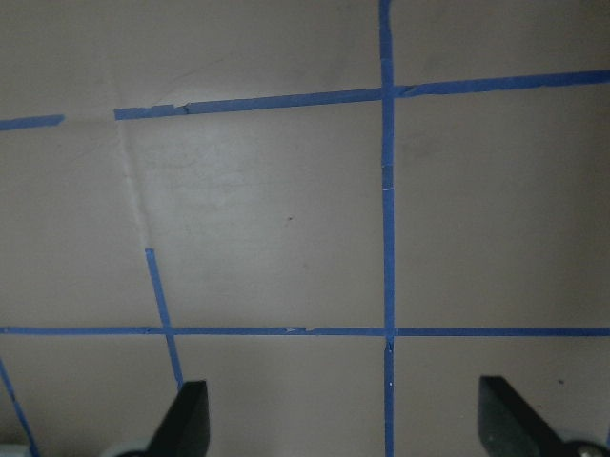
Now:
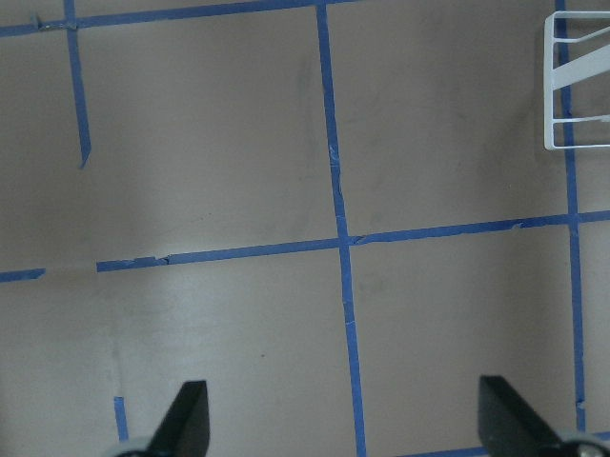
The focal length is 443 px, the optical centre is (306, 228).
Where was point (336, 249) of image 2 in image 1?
[379, 102]
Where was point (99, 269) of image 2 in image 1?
[117, 117]
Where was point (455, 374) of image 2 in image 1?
[504, 253]
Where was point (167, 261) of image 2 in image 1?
[186, 110]
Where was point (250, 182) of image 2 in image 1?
[277, 13]
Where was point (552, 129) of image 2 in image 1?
out of view
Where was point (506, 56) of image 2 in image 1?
out of view
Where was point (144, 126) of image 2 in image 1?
out of view
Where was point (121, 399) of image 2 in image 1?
[152, 251]
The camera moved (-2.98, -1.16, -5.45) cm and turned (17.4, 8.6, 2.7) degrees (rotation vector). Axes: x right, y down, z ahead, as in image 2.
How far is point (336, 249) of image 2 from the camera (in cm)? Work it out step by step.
Same point in image 1: (379, 102)
Lens distortion: small
Without the rotation = (379, 102) rotated by (-17.4, -8.6, -2.7) degrees = (307, 239)
Parallax in x = 307 - 336 = -29 px
Pixels from centre = 307 - 306 = 1 px
Depth = (focal length * move right - pixels from centre * move ahead) / parallax = (443 * (-2.98) - 1 * (-5.45)) / (-29) = (-1320.14 - (-5.45)) / (-29) = -1314.69 / (-29) = 45.3 cm
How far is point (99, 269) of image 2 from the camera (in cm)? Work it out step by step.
Same point in image 1: (117, 117)
Lens distortion: small
Without the rotation = (117, 117) rotated by (-17.4, -8.6, -2.7) degrees = (36, 262)
Parallax in x = 36 - 99 = -63 px
Pixels from centre = 36 - 306 = -270 px
Depth = (focal length * move right - pixels from centre * move ahead) / parallax = (443 * (-2.98) - (-270) * (-5.45)) / (-63) = (-1320.14 - 1471.5) / (-63) = -2791.64 / (-63) = 44.3 cm
